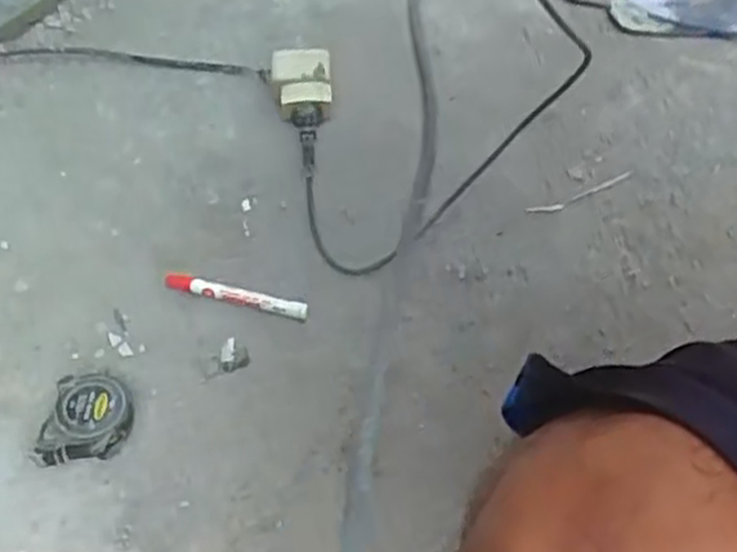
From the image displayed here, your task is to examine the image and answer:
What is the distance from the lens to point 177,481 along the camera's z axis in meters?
0.738

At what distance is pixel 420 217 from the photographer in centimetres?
88.2

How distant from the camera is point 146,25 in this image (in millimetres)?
1022

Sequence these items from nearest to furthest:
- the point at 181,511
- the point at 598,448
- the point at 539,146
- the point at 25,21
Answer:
1. the point at 598,448
2. the point at 181,511
3. the point at 539,146
4. the point at 25,21

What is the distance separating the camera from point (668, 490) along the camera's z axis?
0.267 m

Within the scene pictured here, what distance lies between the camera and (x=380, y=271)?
2.811 feet

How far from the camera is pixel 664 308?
0.855m

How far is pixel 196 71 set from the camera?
3.263 feet

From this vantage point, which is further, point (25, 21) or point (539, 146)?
point (25, 21)

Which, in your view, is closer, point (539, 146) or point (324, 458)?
point (324, 458)

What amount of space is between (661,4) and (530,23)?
0.545ft

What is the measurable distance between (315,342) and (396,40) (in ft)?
1.262

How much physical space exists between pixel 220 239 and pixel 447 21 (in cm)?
41.5

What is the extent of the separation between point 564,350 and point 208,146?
0.436 metres

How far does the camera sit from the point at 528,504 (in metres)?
0.284

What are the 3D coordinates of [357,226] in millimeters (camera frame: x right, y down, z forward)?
(-12, -53, 900)

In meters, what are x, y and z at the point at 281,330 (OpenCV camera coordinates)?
(-0.085, 0.053, 0.830)

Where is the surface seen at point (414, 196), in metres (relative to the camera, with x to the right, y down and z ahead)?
(0.048, -0.084, 0.901)

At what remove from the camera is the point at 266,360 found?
812mm

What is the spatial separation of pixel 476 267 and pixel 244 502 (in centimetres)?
32.6

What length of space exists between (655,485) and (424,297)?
23.11 inches

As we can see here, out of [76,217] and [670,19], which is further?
[670,19]

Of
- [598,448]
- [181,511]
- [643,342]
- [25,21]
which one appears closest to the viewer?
[598,448]
